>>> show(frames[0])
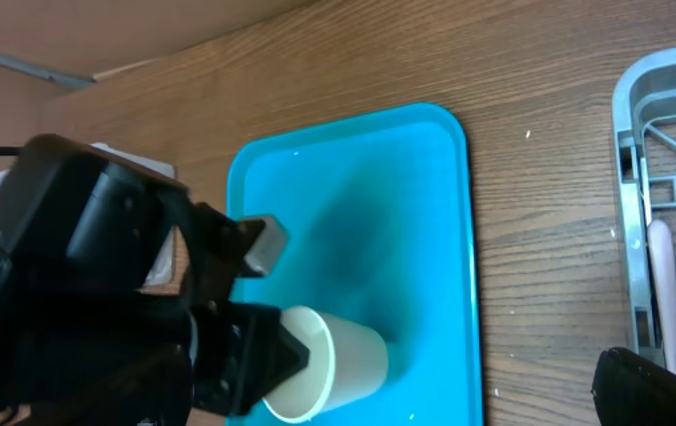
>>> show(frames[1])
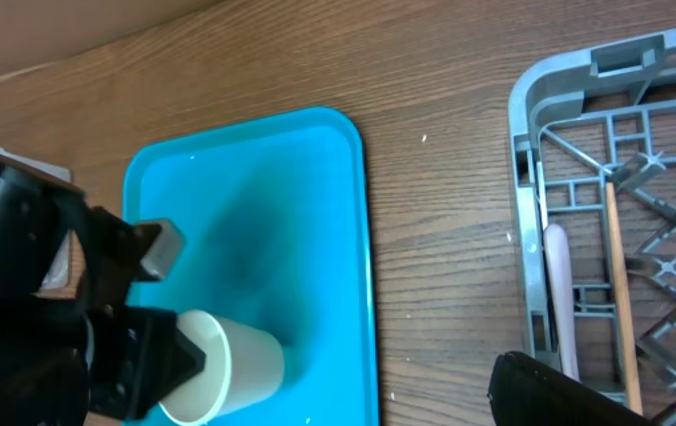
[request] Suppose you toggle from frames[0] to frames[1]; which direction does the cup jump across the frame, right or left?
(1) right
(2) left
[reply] 2
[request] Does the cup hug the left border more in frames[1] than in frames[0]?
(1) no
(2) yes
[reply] 2
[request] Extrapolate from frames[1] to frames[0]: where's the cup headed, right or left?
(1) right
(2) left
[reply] 1
